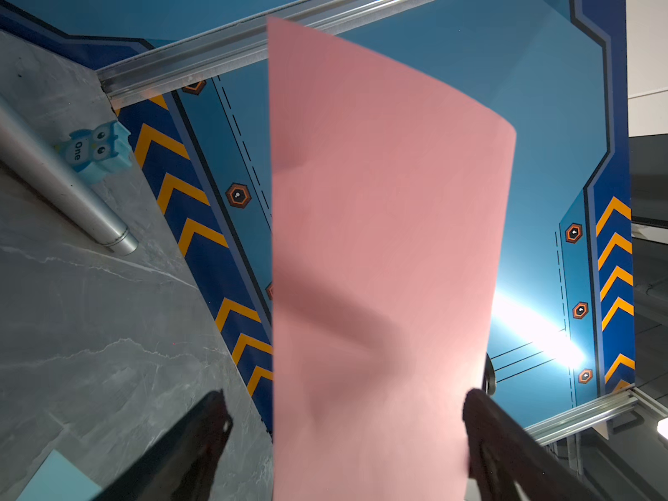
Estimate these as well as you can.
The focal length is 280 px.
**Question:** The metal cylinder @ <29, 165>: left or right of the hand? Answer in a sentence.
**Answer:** With the gripper as reference, the metal cylinder @ <29, 165> sits to the left.

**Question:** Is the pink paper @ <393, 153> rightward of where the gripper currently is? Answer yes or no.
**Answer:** yes

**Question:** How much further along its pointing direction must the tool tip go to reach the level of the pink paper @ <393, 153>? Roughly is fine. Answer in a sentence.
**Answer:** The forward distance from the fingertips along the gripper's axis to the pink paper @ <393, 153> is 0.04 m.

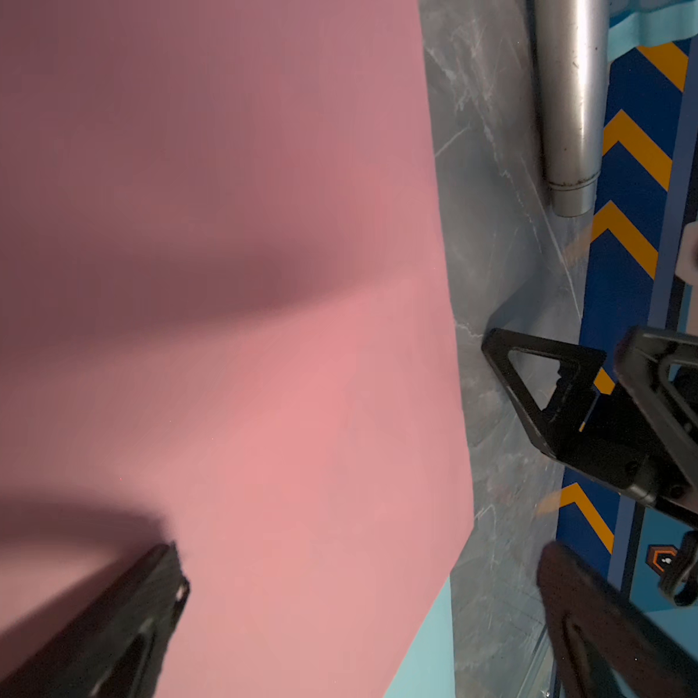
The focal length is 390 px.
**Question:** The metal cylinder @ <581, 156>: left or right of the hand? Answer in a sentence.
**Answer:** With the gripper as reference, the metal cylinder @ <581, 156> sits to the right.

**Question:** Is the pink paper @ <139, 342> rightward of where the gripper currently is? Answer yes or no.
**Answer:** no

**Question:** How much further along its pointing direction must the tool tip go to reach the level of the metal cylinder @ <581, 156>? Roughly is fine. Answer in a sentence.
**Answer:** The forward distance from the fingertips along the gripper's axis to the metal cylinder @ <581, 156> is 0.19 m.

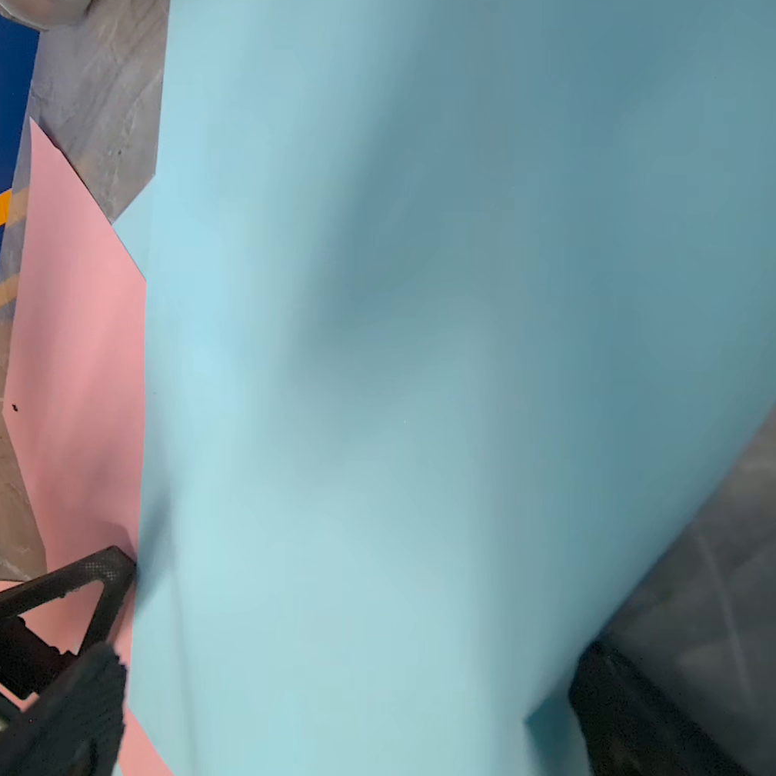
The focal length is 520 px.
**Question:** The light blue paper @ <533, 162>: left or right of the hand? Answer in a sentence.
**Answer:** With the gripper as reference, the light blue paper @ <533, 162> sits to the right.

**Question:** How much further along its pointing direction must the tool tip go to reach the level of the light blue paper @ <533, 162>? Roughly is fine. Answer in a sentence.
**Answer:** The forward distance from the fingertips along the gripper's axis to the light blue paper @ <533, 162> is 0.04 m.

